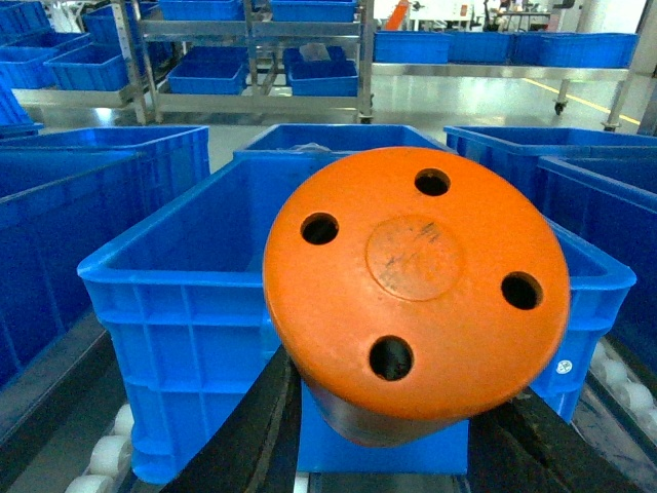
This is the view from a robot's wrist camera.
Input: Between the surface at (196,169) and the orange cap @ (417,283), which is nearer the lens?
Output: The orange cap @ (417,283)
Input: Estimate the distance from the camera to the surface at (233,302).
Output: 9.0 in
Input: Between the surface at (83,330) and the surface at (224,365), what's closest to the camera?
Output: The surface at (224,365)
Input: Range to the surface at (449,184)?
Output: 2.7 in
Input: Estimate how far from the lens the surface at (99,287) is.
Output: 9.0 in
